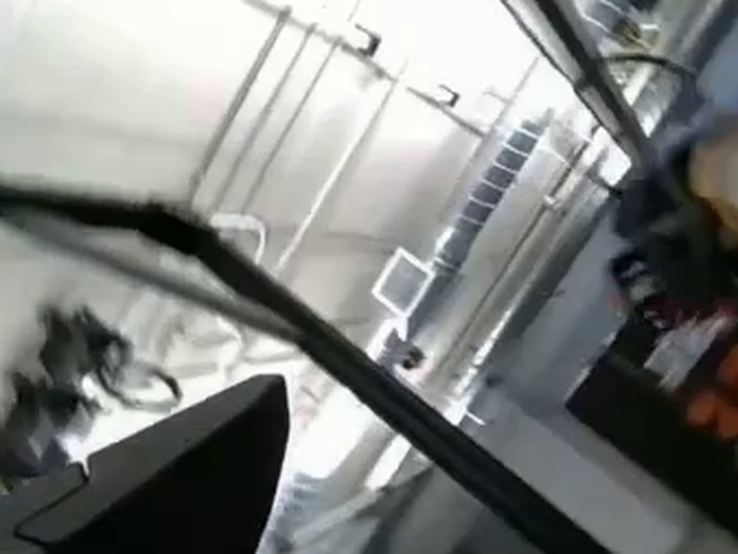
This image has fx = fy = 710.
Depth reading at the surface at <568, 320> (feet)?

16.6 feet

depth from camera for the surface at <496, 149>
(Unit: feet)

13.3 feet

Need the farther of the surface at <574, 301> and the surface at <509, 506> from the camera.

The surface at <574, 301>

Looking at this photo, what's the depth of the surface at <478, 202> (feet)?

13.8 feet

Give the depth of the surface at <114, 309> relative to the camera. (Unit: feet)

9.6 feet

The surface at <174, 474> closer than 0.1 feet to the lens? Answer yes or no.

No

Could you tell me how far apart the surface at <509, 506> and the surface at <114, 309> really are (feet)?

8.2 feet

